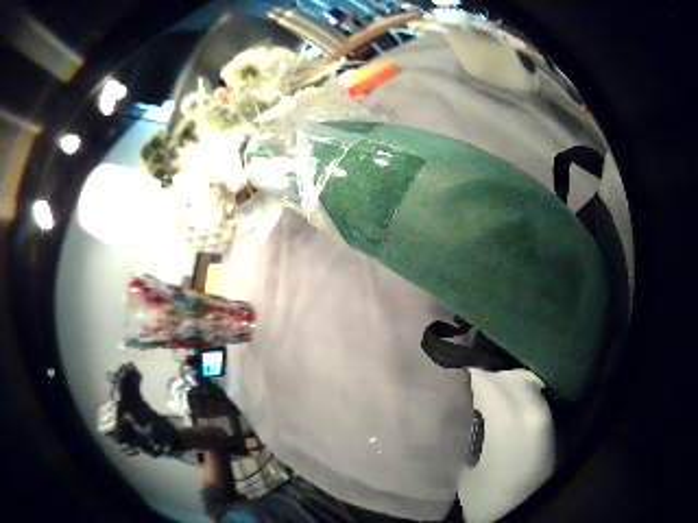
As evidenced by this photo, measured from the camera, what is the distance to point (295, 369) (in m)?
0.175

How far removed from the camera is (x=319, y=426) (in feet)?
0.454

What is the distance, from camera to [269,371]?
0.223m
